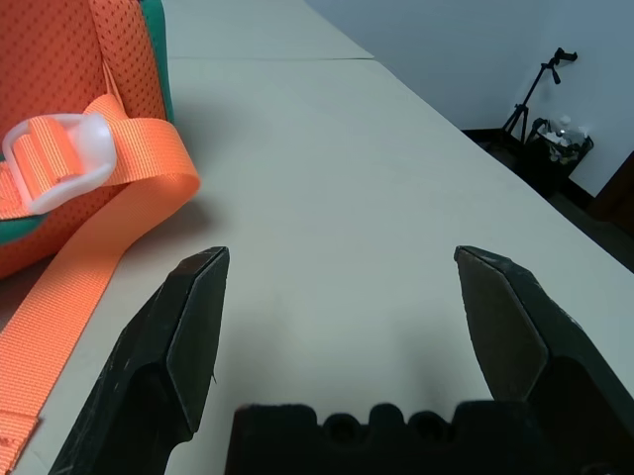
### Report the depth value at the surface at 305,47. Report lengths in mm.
Maybe 477mm.

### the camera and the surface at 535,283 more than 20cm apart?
No

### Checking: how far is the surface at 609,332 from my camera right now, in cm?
Roughly 19.5cm.

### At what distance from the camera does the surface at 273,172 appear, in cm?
25.6cm.

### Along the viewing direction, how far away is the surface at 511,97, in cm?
Close to 199.1cm.

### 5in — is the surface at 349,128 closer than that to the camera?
No

